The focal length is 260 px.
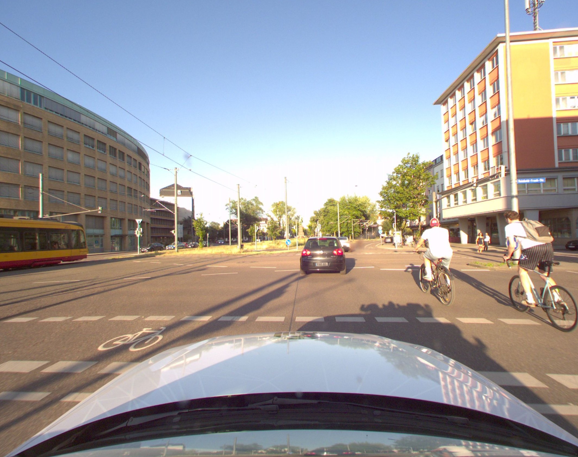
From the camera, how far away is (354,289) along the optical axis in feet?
23.5

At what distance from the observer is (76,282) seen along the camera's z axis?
996 cm

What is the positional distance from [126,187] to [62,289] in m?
57.6

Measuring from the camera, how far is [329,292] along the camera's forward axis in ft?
22.5

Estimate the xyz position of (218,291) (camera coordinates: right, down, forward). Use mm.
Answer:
(-1940, 1720, 7302)

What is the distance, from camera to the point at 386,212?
164ft

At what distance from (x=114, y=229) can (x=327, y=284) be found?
59.2m

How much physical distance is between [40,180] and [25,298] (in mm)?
45530

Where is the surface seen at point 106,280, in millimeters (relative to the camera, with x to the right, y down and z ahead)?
(-7160, 2014, 10464)

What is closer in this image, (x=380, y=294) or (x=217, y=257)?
(x=380, y=294)

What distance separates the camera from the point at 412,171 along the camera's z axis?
38.5 meters

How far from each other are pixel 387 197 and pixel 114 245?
5514 centimetres

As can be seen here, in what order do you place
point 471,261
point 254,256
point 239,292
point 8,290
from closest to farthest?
point 239,292 → point 8,290 → point 471,261 → point 254,256

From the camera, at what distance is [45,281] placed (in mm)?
10232

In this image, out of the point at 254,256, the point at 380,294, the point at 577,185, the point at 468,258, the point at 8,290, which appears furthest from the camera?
the point at 577,185

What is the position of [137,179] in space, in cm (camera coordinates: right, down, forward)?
(-3584, -1135, 6347)

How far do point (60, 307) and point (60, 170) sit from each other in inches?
1970

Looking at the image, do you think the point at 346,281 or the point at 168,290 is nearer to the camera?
the point at 168,290

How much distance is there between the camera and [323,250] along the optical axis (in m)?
9.35

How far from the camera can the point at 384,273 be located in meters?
9.91

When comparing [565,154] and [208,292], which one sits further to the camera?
[565,154]

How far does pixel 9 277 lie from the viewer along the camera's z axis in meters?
12.9

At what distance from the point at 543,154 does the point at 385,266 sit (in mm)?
29464
